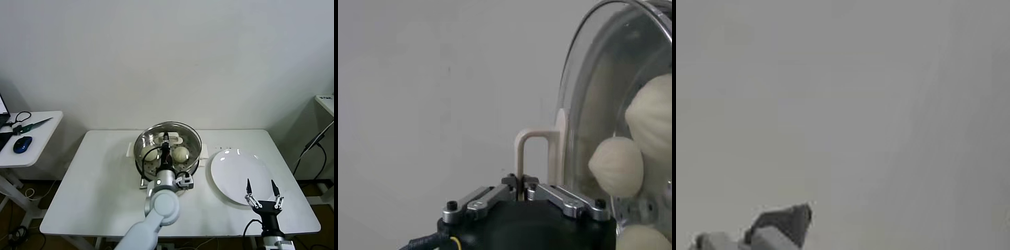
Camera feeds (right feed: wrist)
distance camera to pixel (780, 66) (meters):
0.686
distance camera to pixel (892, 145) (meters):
0.698
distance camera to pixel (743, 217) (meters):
0.698
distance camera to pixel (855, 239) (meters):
0.704
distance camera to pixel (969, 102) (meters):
0.697
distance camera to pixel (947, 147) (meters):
0.700
